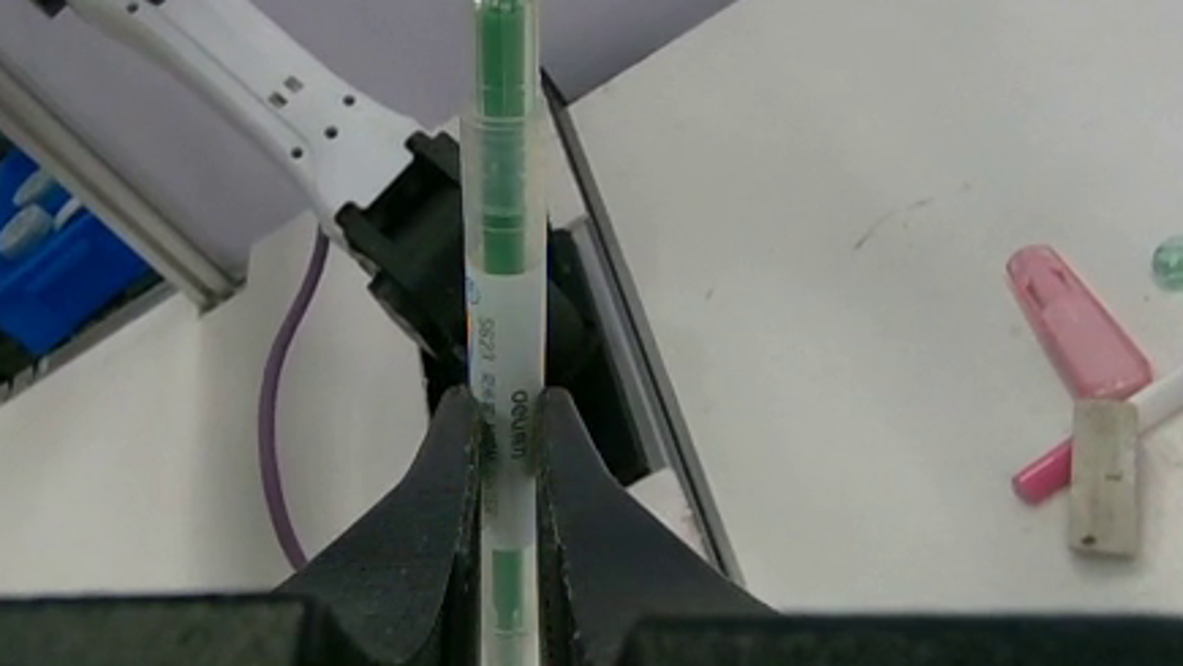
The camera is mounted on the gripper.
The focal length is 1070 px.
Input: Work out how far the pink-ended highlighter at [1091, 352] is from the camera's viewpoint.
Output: 40.6 centimetres
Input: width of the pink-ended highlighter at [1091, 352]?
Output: 2.8 centimetres
